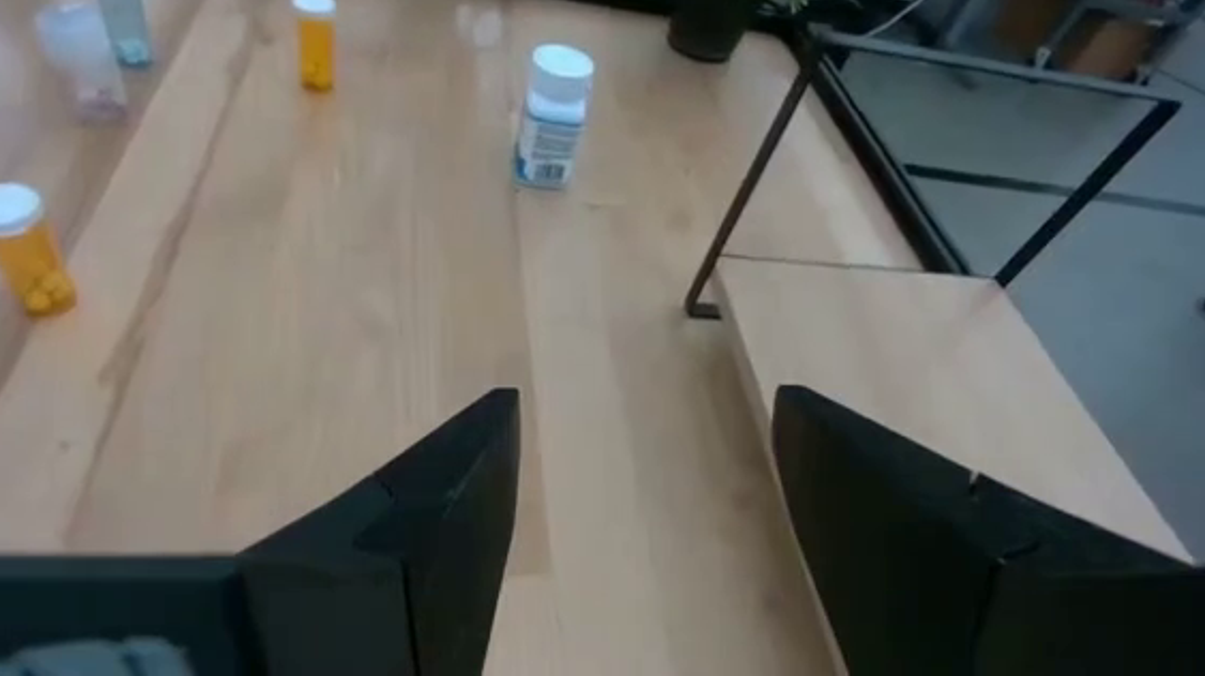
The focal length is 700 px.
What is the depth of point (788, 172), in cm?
55.3
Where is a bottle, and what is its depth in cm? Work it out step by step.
Position in the image: (563, 67)
Edge pixels: (541, 186), (566, 45)
Size in the image = √((566 − 541)² + (186 − 45)²) = 143 px
Real size ≈ 9.1 cm
Depth = focal length × real size ÷ size in the image = 700 × 9.1 ÷ 143 = 44.5 cm
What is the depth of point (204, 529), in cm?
27.6
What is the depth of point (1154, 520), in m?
0.330
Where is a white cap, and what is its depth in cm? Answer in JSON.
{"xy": [3, 206], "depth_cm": 28.5}
